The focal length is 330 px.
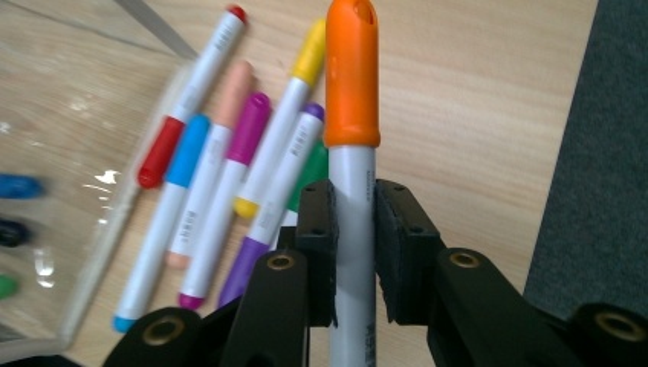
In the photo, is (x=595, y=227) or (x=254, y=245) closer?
(x=254, y=245)

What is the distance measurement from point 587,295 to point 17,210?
0.993m

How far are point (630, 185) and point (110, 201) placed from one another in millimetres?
1044

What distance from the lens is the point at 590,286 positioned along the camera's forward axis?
2.471ft

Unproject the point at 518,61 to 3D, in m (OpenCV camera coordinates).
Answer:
(0.123, -0.076, 0.207)

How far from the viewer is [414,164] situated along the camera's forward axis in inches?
7.91

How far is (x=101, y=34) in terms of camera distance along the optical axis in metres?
0.249

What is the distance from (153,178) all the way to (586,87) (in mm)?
1044

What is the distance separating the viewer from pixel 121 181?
0.720 ft

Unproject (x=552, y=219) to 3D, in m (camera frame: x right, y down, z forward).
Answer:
(0.552, 0.087, 0.795)

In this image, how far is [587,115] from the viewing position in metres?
0.836

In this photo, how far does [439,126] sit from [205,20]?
0.597 ft

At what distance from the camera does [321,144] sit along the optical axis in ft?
0.647

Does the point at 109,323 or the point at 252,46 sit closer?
the point at 109,323

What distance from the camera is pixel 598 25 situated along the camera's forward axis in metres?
0.880

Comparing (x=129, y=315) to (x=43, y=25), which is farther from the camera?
(x=43, y=25)

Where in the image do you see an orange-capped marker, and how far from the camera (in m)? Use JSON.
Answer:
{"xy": [352, 153], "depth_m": 0.100}

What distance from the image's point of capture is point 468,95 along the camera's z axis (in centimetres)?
20.6
